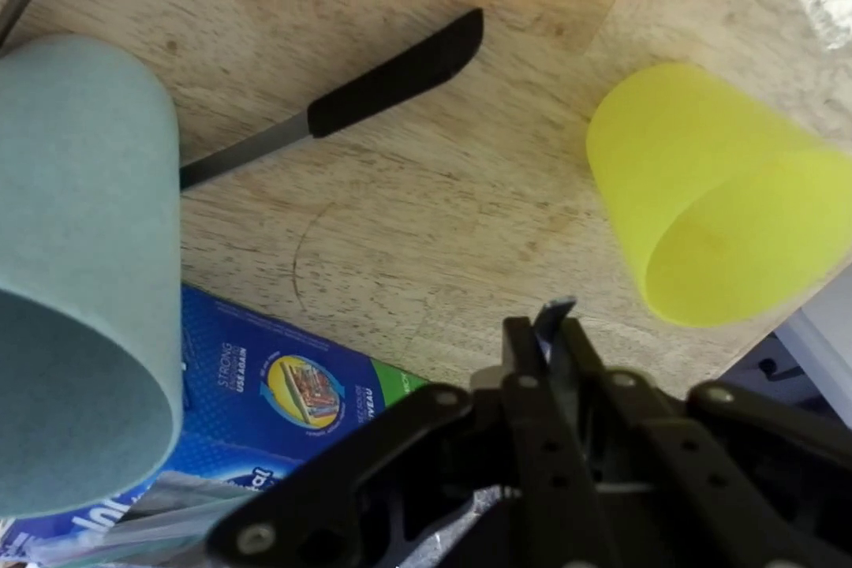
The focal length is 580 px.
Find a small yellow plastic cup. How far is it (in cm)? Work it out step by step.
Position in the image: (737, 199)
Opposite edges: (587, 137), (821, 275)
Span in the image = √((821 - 587)² + (275 - 137)²) = 272 px
Physical span ≈ 9.8 cm
Depth = focal length × physical span / span in the image = 580 × 9.8 / 272 = 20.9 cm
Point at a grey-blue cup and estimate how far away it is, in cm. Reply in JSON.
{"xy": [57, 239], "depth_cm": 11.1}
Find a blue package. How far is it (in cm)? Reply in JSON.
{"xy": [281, 391], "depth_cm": 26.2}
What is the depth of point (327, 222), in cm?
25.5
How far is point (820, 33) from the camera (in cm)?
23.2
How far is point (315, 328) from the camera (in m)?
0.300
